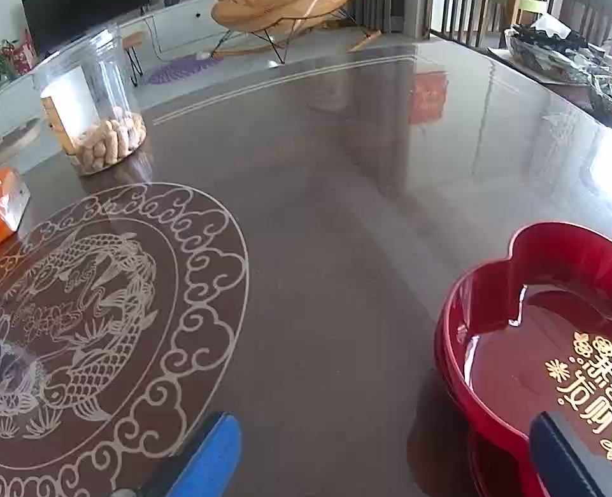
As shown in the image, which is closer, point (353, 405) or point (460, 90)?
point (353, 405)

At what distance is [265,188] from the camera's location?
1.128 feet

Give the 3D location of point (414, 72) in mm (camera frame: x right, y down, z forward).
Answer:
(142, -258, 509)

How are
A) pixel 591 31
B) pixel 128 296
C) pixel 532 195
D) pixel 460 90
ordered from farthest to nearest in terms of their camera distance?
pixel 591 31 > pixel 460 90 > pixel 532 195 > pixel 128 296

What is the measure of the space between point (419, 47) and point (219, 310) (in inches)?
22.69

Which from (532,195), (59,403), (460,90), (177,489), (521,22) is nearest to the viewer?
(177,489)

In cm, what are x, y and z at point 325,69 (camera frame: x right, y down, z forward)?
(1.8, -26.5, 53.8)

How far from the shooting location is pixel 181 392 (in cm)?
21.9

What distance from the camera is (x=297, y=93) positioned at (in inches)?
18.98

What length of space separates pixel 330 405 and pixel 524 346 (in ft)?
0.359

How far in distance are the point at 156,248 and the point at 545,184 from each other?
34.8cm

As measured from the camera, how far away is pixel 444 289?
0.245 metres

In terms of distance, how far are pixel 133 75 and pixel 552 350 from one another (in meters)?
2.772

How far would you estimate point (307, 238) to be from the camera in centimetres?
29.3

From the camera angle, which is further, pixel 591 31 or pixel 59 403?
pixel 591 31

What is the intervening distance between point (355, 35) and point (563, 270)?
2.429m

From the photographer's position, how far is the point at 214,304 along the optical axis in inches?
10.32

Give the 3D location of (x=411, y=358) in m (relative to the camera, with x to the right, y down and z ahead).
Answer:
(0.061, 0.063, 0.214)

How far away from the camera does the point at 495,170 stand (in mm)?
333

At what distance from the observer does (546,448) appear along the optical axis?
0.078 metres

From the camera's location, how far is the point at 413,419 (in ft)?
0.619

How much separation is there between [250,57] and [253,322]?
2.160m

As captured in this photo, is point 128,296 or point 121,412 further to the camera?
point 128,296
